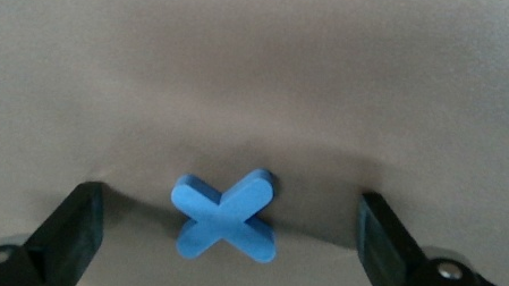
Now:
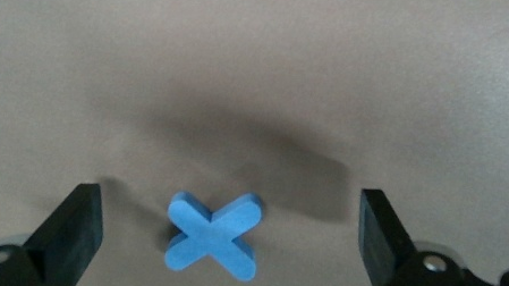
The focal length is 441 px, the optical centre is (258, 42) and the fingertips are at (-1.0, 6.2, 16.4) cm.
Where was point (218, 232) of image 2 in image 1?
[229, 214]
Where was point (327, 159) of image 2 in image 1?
[340, 122]
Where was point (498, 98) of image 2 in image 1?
out of view
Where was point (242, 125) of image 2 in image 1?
[239, 96]
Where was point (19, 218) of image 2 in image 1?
[20, 221]
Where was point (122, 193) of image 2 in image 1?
[125, 187]
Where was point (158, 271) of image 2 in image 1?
[171, 260]
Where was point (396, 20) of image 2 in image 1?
out of view
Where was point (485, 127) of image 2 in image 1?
out of view
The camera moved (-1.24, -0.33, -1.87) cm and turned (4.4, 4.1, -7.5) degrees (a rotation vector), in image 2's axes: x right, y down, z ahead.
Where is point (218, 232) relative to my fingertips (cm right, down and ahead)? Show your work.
Same point in image 1: (229, 214)
Lens distortion: small
With the camera's turn undone = (229, 214) rotated by (-4.4, -4.1, 7.5) degrees = (170, 248)
Parallax in x = 170 - 218 = -48 px
Pixels from centre = 170 - 258 = -88 px
Depth = (focal length * move right - pixels from centre * move ahead) / parallax = (441 * (-1.24) - (-88) * (-1.87)) / (-48) = (-546.84 - 164.56) / (-48) = -711.4 / (-48) = 14.8 cm
Right of the camera = (x - centre x) * depth / focal length = (218 - 258) * 14.8 / 441 = -1.3 cm
Down from the camera = (y - centre y) * depth / focal length = (232 - 42) * 14.8 / 441 = 6.4 cm
From the fingertips = (right, down, depth) - fingertips = (-1.3, 6.4, 14.8) - (-1.0, 6.2, 16.4) = (-0.3, 0.2, -1.6) cm
Would the fingertips close on that exact spot? yes
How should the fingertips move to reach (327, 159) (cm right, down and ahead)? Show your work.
Same point in image 1: (340, 122)
Lens distortion: small
With the camera's turn undone = (340, 122) rotated by (-4.4, -4.1, 7.5) degrees = (296, 165)
Parallax in x = 296 - 327 = -31 px
Pixels from centre = 296 - 258 = 38 px
Depth = (focal length * move right - pixels from centre * move ahead) / parallax = (441 * (-1.24) - 38 * (-1.87)) / (-31) = (-546.84 - (-71.06)) / (-31) = -475.78 / (-31) = 15.3 cm
Right of the camera = (x - centre x) * depth / focal length = (327 - 258) * 15.3 / 441 = 2.4 cm
Down from the camera = (y - centre y) * depth / focal length = (159 - 42) * 15.3 / 441 = 4.1 cm
From the fingertips = (right, down, depth) - fingertips = (2.4, 4.1, 15.3) - (-1.0, 6.2, 16.4) = (3.4, -2.1, -1.1) cm
Would the fingertips close on that exact spot? no
